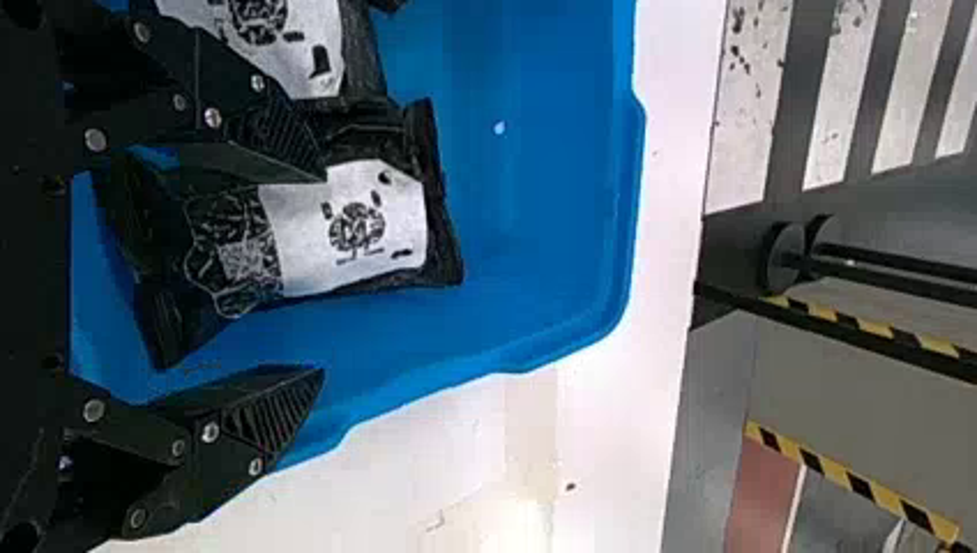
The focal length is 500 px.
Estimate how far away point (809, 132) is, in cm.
206.3
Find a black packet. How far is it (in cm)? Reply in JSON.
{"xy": [194, 217], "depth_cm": 17.5}
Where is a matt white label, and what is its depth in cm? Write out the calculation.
Location: (346, 222)
Edge pixels: (276, 243), (425, 204)
Apparent span = sqrt((425 - 276)**2 + (243 - 204)**2) = 154 px
Physical span ~ 6.4 cm
Distance from the camera = focal length * physical span / apparent span = 500 * 6.4 / 154 = 20.8 cm
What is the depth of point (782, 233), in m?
2.088
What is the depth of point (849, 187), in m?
2.433
